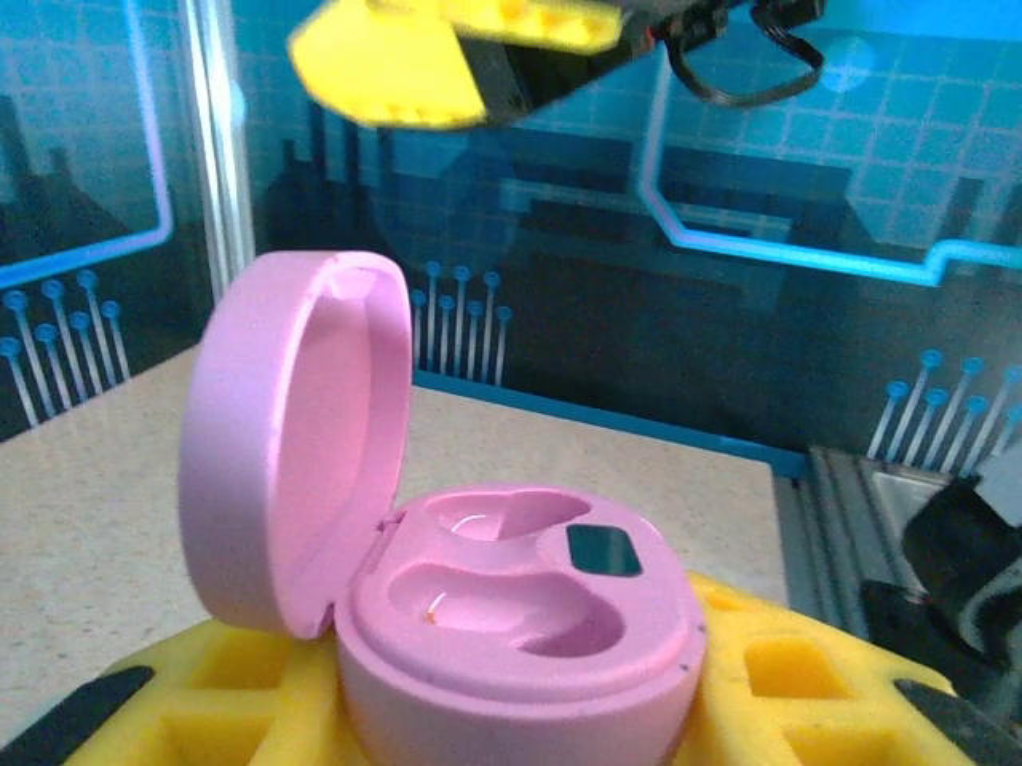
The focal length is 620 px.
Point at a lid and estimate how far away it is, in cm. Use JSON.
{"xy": [336, 375], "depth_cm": 8.0}
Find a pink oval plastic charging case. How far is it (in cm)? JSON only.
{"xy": [519, 623], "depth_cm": 6.4}
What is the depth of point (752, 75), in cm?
56.0
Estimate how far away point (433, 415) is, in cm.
68.0
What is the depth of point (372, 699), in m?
0.054
